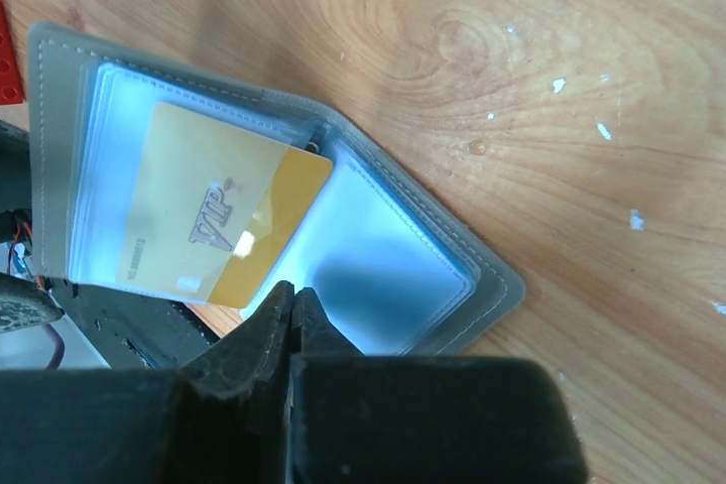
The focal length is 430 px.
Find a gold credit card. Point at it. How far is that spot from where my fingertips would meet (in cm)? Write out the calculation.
Where the fingertips would meet: pixel (295, 292), depth ~ 14.9 cm
Gold credit card: pixel (229, 186), depth ~ 13.1 cm
Ahead = object depth - fingertip depth = 13.1 - 14.9 = -1.8 cm
Right of the fingertips ~ -1.9 cm
Down from the fingertips ~ -3.4 cm
Distance = sqrt(ahead**2 + right**2 + down**2) = sqrt((-1.8)**2 + (-1.9)**2 + (-3.4)**2) = 4.3 cm
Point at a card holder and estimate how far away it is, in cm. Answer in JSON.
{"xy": [415, 286], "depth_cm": 12.8}
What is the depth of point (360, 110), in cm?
13.1
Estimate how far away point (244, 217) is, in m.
0.14
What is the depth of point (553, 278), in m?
0.11
